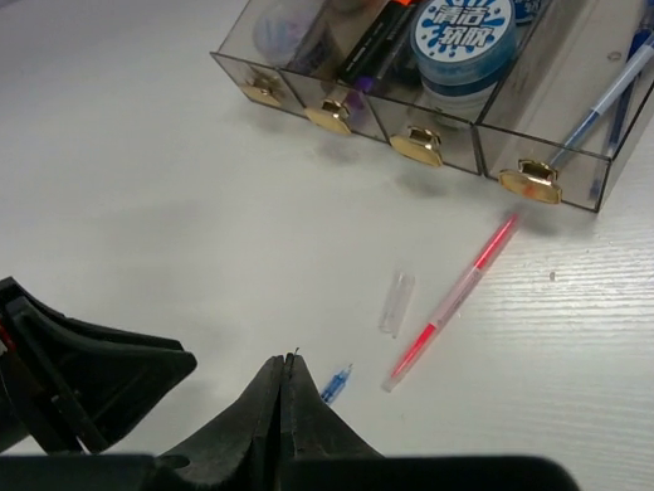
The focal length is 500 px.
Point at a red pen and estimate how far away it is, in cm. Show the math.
Location: (472, 275)
Edge pixels: (385, 389), (517, 217)
Apparent size = sqrt((517 - 385)^2 + (389 - 217)^2) = 217 px
Actual size ≈ 14.7 cm
Depth = focal length * actual size / apparent size = 500 * 14.7 / 217 = 33.9 cm
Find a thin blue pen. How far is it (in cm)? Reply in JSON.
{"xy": [648, 22], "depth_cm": 32.8}
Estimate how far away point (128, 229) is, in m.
0.491
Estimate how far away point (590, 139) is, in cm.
32.8
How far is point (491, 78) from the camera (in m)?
0.317
